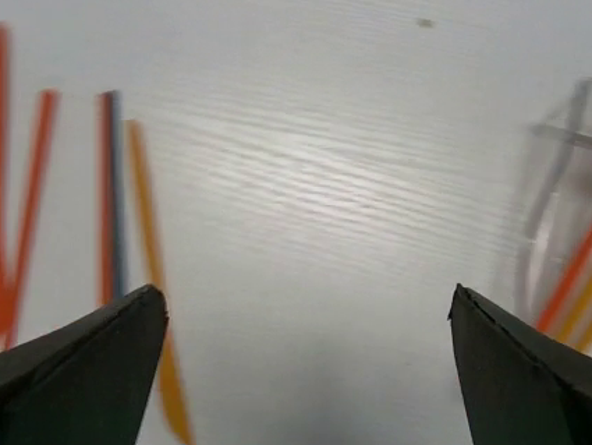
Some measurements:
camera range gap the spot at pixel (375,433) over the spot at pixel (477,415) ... 17.9 cm
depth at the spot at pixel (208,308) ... 31.2 cm
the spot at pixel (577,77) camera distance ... 31.1 cm
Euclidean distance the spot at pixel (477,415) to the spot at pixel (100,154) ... 26.5 cm
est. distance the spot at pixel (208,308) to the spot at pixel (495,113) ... 20.0 cm
